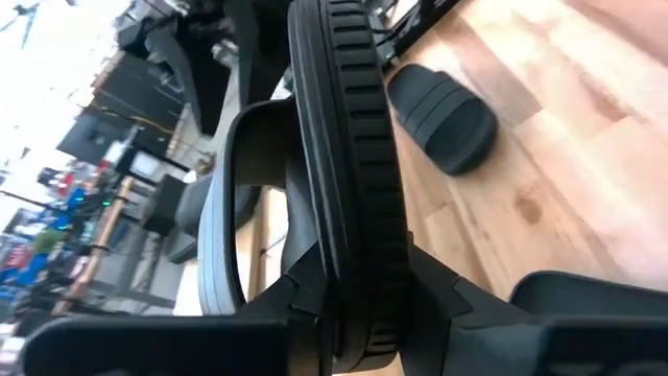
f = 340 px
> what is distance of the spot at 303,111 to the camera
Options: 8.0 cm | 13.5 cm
8.0 cm
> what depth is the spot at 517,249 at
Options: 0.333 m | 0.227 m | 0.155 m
0.333 m
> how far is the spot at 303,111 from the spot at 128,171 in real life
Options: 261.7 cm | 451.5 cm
451.5 cm
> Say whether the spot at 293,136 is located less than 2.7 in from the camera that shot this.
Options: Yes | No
No
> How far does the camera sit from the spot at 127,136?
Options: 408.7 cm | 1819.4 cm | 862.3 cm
408.7 cm
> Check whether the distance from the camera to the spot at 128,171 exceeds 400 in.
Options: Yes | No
No
